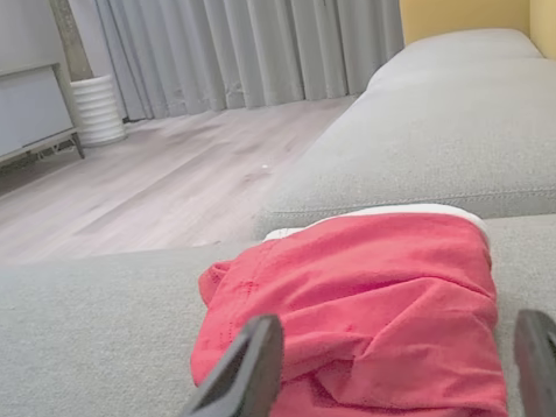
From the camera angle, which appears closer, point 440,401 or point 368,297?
point 440,401

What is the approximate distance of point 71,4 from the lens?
4029mm

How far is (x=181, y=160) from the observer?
288.7 centimetres

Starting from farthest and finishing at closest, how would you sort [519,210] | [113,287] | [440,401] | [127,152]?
[127,152], [519,210], [113,287], [440,401]

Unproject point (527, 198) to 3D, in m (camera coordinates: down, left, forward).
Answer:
(-0.015, -0.294, 0.650)

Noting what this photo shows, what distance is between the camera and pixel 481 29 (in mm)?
2719

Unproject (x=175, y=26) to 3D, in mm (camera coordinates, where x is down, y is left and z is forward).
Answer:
(-1183, 646, 4159)

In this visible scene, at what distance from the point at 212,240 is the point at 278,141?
1.270 m

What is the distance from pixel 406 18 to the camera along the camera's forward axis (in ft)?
9.470

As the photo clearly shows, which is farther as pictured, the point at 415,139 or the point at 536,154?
the point at 415,139

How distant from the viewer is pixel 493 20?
2700mm

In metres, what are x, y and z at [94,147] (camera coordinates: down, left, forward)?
(-0.339, 1.045, 3.694)

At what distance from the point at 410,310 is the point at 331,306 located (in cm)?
3.9

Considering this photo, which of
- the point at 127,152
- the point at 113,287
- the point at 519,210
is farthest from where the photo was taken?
the point at 127,152

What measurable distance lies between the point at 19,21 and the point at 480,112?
3.293 metres

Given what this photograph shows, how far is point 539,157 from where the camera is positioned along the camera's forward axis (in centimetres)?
69.7

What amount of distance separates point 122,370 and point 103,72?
4096 millimetres

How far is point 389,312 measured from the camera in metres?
0.261

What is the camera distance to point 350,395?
0.247 meters

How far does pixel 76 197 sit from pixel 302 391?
2.451 m

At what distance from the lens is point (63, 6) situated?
11.749ft

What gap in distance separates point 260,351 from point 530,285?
0.962 feet

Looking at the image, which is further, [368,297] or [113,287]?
[113,287]
